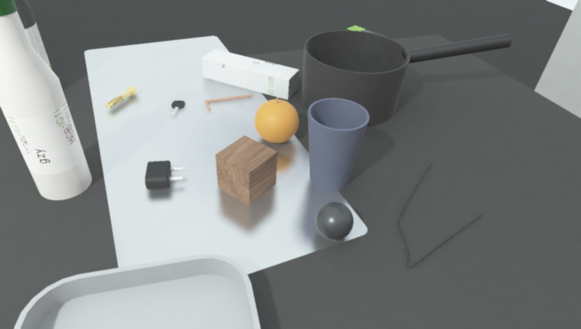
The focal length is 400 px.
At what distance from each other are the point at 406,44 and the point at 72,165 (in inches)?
29.31

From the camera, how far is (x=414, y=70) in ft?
2.707

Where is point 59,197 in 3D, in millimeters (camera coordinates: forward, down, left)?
(485, 40, 277)

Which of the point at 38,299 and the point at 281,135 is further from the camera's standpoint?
the point at 281,135

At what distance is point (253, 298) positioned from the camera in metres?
0.365

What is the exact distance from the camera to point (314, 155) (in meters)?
0.496

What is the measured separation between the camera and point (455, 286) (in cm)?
42.2

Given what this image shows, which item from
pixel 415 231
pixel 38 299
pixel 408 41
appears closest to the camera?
pixel 38 299

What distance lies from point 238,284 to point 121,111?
386 mm

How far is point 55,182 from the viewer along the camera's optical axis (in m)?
0.471

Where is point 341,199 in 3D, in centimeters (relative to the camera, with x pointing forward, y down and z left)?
(51.5, 4.4, -6.5)

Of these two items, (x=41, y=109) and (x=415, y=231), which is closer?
(x=41, y=109)

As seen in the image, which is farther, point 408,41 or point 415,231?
point 408,41

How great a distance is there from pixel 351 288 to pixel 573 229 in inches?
11.78

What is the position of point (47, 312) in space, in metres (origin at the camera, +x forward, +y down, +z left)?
(0.367, 0.134, 0.220)

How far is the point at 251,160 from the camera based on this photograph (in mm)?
482

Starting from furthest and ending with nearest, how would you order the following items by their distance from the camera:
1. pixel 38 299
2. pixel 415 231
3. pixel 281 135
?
pixel 281 135
pixel 415 231
pixel 38 299

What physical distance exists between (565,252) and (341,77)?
1.175ft

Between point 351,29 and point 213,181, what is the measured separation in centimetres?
43.4

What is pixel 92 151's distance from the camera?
564mm

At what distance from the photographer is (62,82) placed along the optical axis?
2.324 ft

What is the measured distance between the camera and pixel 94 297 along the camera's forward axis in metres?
0.386

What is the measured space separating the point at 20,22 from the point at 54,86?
0.066 meters
